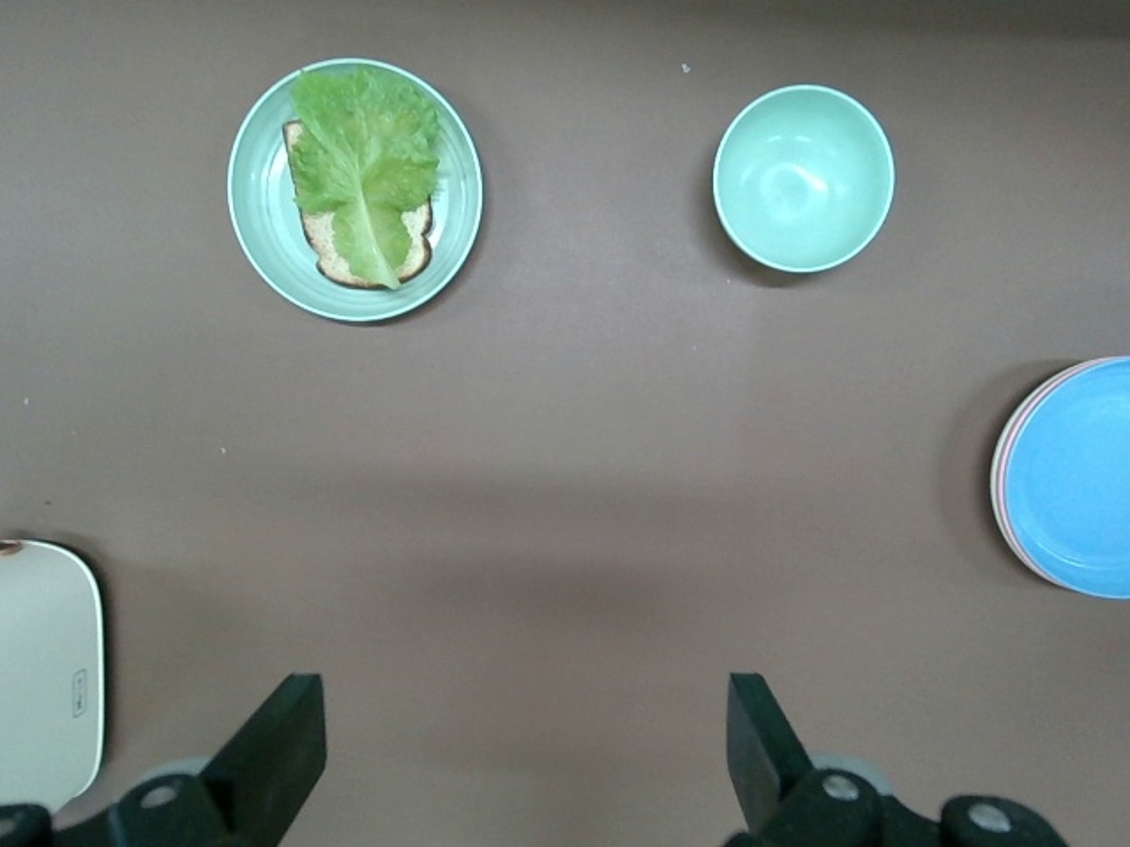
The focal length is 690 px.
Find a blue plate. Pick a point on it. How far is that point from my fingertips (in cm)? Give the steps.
Where the fingertips would meet: at (527, 689), depth ≈ 16.4 cm
Blue plate: at (1069, 459), depth ≈ 56.1 cm
Forward = object depth − fingertip depth = 56.1 − 16.4 = 39.7 cm
Right of the fingertips ≈ 42.3 cm
Down from the fingertips ≈ -3.9 cm
Distance = √(forward² + right² + down²) = √(39.7² + 42.3² + (-3.9)²) = 58.1 cm
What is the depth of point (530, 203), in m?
0.553
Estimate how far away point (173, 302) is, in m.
0.563
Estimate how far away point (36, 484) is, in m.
0.581
